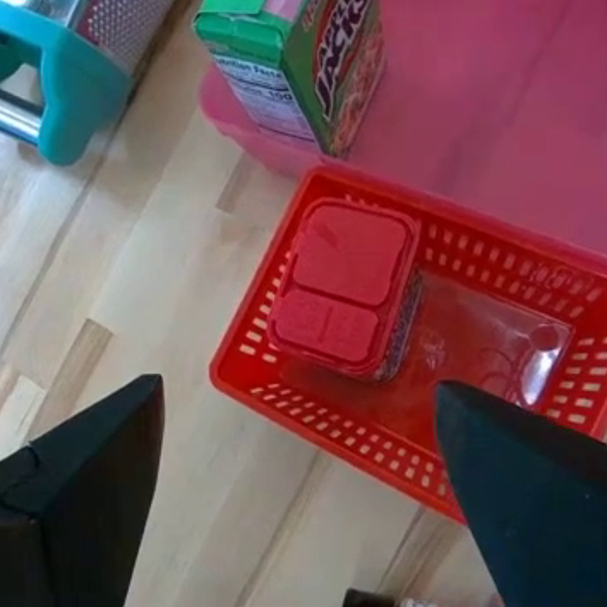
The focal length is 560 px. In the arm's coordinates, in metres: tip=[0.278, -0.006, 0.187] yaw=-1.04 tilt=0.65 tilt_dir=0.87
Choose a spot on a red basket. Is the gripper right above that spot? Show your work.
Red basket: at (366, 419)
Spot straight below the gripper: (355, 429)
Offset right in the picture ≈ 0.004 m
Offset up in the picture ≈ 0.006 m
Picture right, in the arm's axes = (cos(yaw), sin(yaw)) = (cos(-1.04), sin(-1.04)) = (0.506, -0.862)
Picture up, in the arm's axes = (-sin(yaw), cos(yaw)) = (0.862, 0.506)
Move = offset right * picture right + offset up * picture up = 0.004 * (0.506, -0.862) + 0.006 * (0.862, 0.506) = (0.007, 0.000) m
Goal = tip + move = (0.278, -0.006) + (0.007, 0.000) = (0.285, -0.006) m
Distance to move = sqrt(0.007^2 + 0.000^2) = 0.007 m
Lined up (within 0.02 m)? 0.007 < 0.02, so yes
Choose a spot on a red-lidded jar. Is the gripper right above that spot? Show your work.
Red-lidded jar: at (350, 283)
Spot straight below the gripper: (355, 429)
Offset right in the picture ≈ 0.005 m
Offset up in the picture ≈ 0.052 m
Picture right, in the arm's axes = (cos(yaw), sin(yaw)) = (cos(-1.04), sin(-1.04)) = (0.506, -0.862)
Picture up, in the arm's axes = (-sin(yaw), cos(yaw)) = (0.862, 0.506)
Move = offset right * picture right + offset up * picture up = 0.005 * (0.506, -0.862) + 0.052 * (0.862, 0.506) = (0.047, 0.022) m
Goal = tip + move = (0.278, -0.006) + (0.047, 0.022) = (0.325, 0.016) m
Distance to move = sqrt(0.047^2 + 0.022^2) = 0.052 m
Lined up (within 0.02 m)? 0.052 >= 0.02, so no
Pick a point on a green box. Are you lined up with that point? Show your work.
Green box: at (297, 55)
Spot straight below the gripper: (355, 429)
Offset right in the picture ≈ -0.010 m
Offset up in the picture ≈ 0.141 m
Picture right, in the arm's axes = (cos(yaw), sin(yaw)) = (cos(-1.04), sin(-1.04)) = (0.506, -0.862)
Picture up, in the arm's axes = (-sin(yaw), cos(yaw)) = (0.862, 0.506)
Move = offset right * picture right + offset up * picture up = -0.010 * (0.506, -0.862) + 0.141 * (0.862, 0.506) = (0.116, 0.080) m
Goal = tip + move = (0.278, -0.006) + (0.116, 0.080) = (0.394, 0.074) m
Distance to move = sqrt(0.116^2 + 0.080^2) = 0.141 m
Lined up (within 0.02 m)? 0.141 >= 0.02, so no
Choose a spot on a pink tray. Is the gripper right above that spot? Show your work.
Pink tray: at (582, 108)
Spot straight below the gripper: (355, 429)
Offset right in the picture ≈ 0.121 m
Offset up in the picture ≈ 0.157 m
Picture right, in the arm's axes = (cos(yaw), sin(yaw)) = (cos(-1.04), sin(-1.04)) = (0.506, -0.862)
Picture up, in the arm's axes = (-sin(yaw), cos(yaw)) = (0.862, 0.506)
Move = offset right * picture right + offset up * picture up = 0.121 * (0.506, -0.862) + 0.157 * (0.862, 0.506) = (0.197, -0.025) m
Goal = tip + move = (0.278, -0.006) + (0.197, -0.025) = (0.475, -0.031) m
Distance to move = sqrt(0.197^2 + (-0.025)^2) = 0.199 m
Lined up (within 0.02 m)? 0.199 >= 0.02, so no
